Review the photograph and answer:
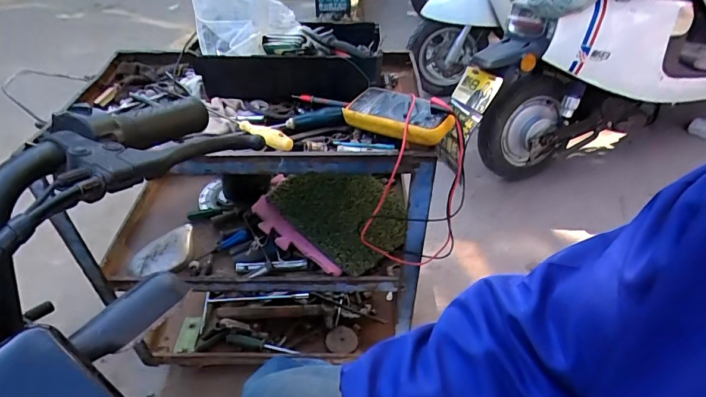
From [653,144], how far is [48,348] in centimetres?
197.6

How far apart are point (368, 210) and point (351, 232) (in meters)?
0.072

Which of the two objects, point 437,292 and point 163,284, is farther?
point 437,292

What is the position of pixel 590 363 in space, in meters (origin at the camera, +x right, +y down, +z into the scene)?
(0.171, 0.119, 0.314)

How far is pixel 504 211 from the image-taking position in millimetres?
1528

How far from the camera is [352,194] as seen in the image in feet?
3.140

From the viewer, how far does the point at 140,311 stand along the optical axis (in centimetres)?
27.1

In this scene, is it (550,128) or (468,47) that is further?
(468,47)

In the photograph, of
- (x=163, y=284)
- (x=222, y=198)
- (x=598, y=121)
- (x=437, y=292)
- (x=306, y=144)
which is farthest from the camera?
(x=598, y=121)

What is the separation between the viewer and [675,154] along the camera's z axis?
64.26 inches

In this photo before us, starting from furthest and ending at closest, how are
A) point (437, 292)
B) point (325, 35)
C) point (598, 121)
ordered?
point (598, 121)
point (437, 292)
point (325, 35)

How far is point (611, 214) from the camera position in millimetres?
1525

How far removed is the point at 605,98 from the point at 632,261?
1366 mm

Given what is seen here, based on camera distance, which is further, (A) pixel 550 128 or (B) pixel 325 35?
(A) pixel 550 128

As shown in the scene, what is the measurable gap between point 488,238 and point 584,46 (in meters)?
0.642

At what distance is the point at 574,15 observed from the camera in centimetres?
125.3

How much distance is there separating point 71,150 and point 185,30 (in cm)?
236.1

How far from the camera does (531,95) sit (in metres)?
1.467

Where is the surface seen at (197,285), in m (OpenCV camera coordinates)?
(-0.303, 0.170, 0.846)

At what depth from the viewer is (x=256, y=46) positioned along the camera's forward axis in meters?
0.755

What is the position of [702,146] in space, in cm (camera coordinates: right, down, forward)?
(129.7, -19.3, 161.3)

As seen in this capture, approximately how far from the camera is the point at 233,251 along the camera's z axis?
3.039 ft

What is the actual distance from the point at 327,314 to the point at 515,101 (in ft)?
3.022
